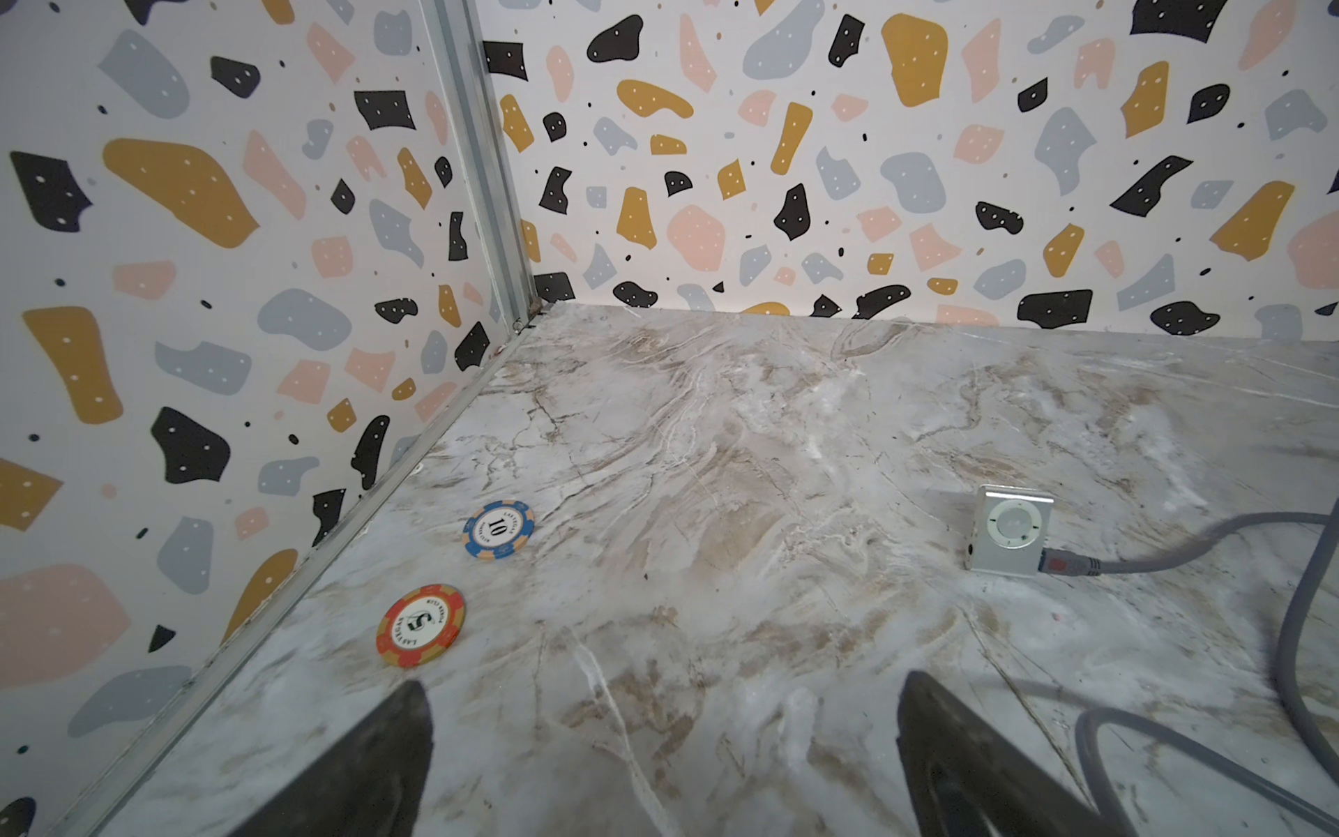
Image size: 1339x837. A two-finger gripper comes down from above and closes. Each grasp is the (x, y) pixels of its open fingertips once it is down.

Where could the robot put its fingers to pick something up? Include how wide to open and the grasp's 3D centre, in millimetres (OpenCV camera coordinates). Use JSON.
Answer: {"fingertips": [[971, 510], [1027, 587]], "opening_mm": 46, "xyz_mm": [167, 52, 234]}

